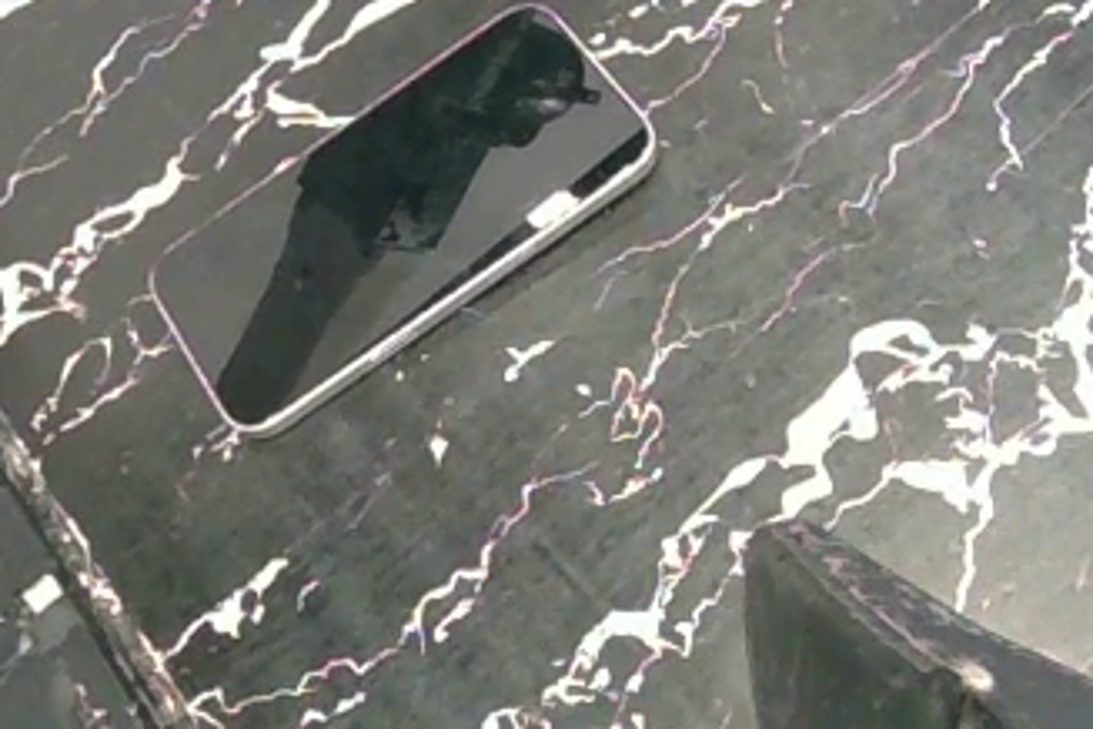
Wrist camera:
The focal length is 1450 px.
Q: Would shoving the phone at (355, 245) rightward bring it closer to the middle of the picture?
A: Yes.
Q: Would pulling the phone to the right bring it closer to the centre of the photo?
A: Yes.
